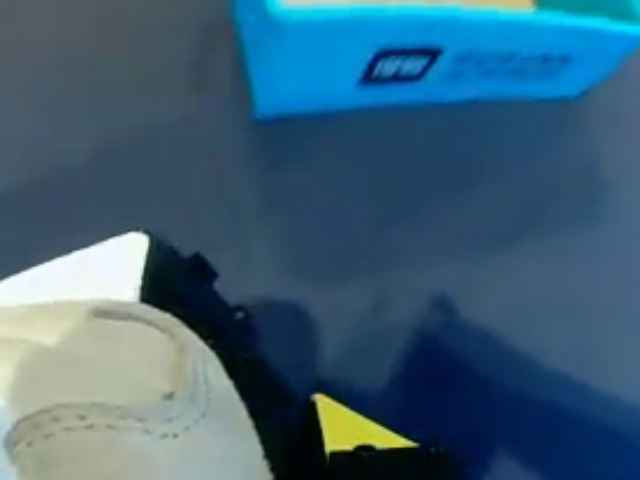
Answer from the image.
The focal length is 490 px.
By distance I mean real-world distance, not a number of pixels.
How far would I have to move to get from point (590, 321) to point (82, 47) in a straight line? 54.2 cm.
Would point (590, 321) be more than 100 cm from the camera in this shot? Write 1 for yes and 0 for no. 0
distance from camera to point (557, 272)? 42.7 cm.
Can you tell how far point (45, 142) is from the camera? 34.9 cm.
Looking at this photo, what's the depth of point (82, 47)? 37.4 cm.
